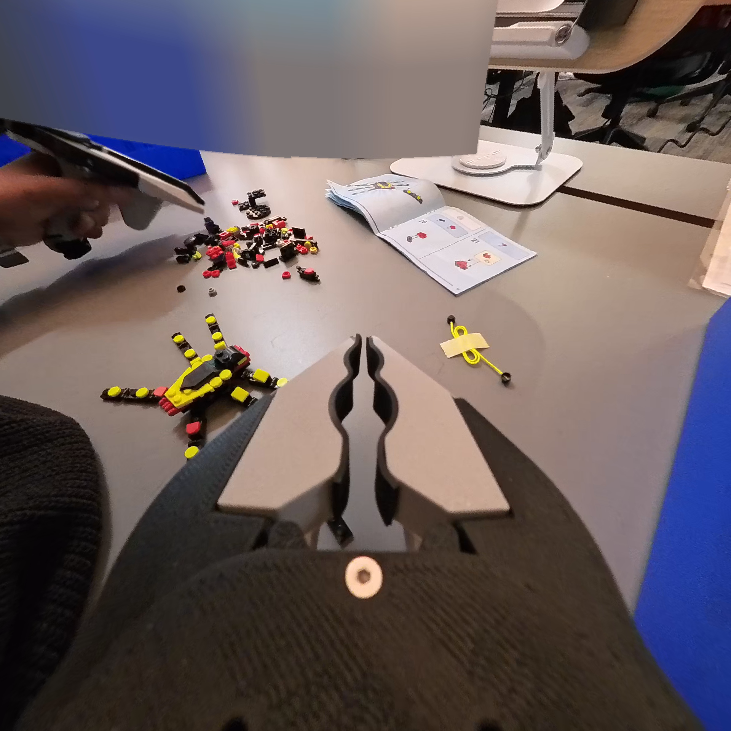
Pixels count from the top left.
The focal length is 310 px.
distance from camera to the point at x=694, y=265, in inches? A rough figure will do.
approximately 11in
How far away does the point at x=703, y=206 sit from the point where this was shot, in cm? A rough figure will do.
approximately 33cm
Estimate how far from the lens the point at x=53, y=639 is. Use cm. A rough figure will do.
approximately 14cm
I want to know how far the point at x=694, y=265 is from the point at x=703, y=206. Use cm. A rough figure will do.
approximately 12cm
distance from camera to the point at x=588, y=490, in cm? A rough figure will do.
approximately 17cm
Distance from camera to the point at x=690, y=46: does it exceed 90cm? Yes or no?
yes
